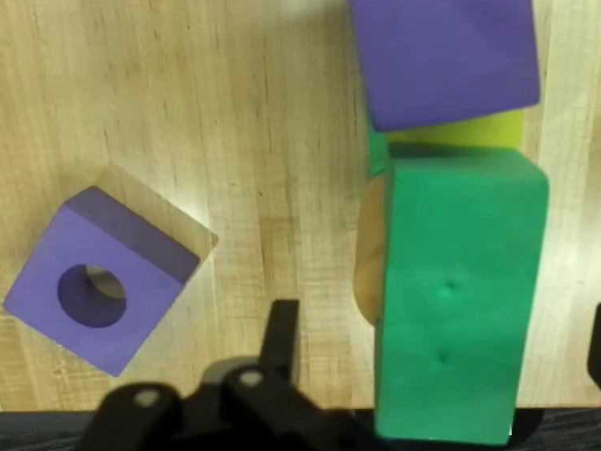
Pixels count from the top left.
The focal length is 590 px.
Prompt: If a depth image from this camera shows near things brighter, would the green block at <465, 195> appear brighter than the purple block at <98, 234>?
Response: yes

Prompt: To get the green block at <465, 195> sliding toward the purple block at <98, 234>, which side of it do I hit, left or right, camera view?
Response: right

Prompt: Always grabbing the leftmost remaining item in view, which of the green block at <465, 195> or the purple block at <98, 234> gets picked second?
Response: the green block

